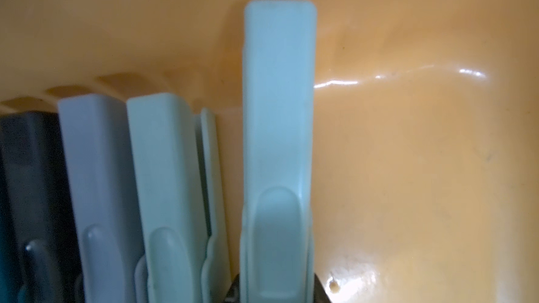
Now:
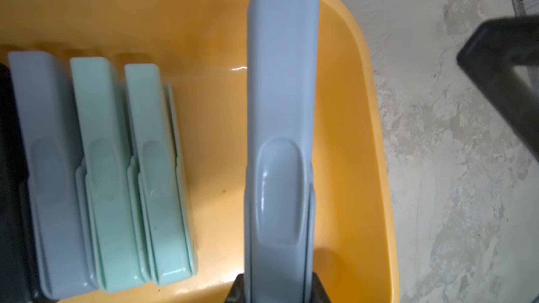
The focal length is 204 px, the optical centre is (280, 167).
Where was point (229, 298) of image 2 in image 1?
on the gripper
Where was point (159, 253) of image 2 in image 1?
out of view
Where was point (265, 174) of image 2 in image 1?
moved
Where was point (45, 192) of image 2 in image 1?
[100, 299]
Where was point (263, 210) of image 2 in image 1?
moved
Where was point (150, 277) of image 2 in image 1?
out of view
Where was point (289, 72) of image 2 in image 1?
moved
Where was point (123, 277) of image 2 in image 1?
out of view
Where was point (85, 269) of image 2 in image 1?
out of view
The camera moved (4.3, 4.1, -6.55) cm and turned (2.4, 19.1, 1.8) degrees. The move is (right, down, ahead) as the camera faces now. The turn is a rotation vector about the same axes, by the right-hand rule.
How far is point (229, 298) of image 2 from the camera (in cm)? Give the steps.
Match in image 1: it moves with the camera, so can't triangulate
Depth ~ 6.9 cm
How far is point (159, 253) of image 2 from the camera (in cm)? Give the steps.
Match in image 1: out of view, so can't triangulate
Depth ~ 13.3 cm
